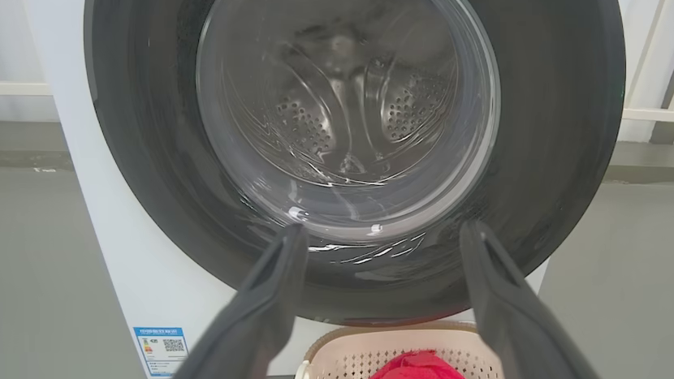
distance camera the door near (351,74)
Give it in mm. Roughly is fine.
475 mm
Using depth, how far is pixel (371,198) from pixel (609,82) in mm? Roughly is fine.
300 mm
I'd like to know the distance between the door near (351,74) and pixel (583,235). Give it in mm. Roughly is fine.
971 mm
